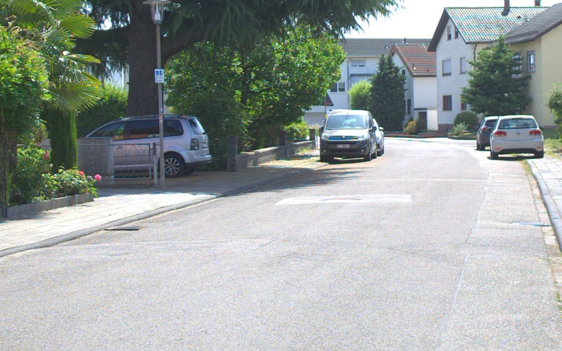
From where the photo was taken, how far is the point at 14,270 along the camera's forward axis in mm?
14677

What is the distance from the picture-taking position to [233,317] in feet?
34.2

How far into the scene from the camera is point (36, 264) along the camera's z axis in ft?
49.7

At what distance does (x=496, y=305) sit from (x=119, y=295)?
3.23 meters

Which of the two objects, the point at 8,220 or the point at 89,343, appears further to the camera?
the point at 8,220

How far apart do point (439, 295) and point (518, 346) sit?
2612 millimetres

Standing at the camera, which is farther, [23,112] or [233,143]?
[233,143]

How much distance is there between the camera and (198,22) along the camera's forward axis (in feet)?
132

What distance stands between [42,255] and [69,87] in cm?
756

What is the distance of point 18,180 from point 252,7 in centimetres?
1300

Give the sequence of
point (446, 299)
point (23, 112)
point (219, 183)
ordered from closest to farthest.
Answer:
point (446, 299) < point (23, 112) < point (219, 183)

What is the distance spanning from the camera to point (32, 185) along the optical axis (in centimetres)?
2242

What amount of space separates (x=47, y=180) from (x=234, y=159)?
16.8 metres

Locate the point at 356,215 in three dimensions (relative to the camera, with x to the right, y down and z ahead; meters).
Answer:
(1.14, 0.59, 20.53)

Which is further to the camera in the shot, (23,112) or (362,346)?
(23,112)

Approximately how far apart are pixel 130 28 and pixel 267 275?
29597 millimetres

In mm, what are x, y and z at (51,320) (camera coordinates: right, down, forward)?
(-1768, 1112, 10514)

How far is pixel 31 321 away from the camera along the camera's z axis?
10503 millimetres

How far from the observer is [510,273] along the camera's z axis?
13336mm

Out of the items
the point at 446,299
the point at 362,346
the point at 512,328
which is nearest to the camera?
the point at 362,346

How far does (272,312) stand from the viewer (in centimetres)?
1063

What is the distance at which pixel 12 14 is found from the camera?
22508mm

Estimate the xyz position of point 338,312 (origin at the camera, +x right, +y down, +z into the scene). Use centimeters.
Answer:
(45, 107, 1068)
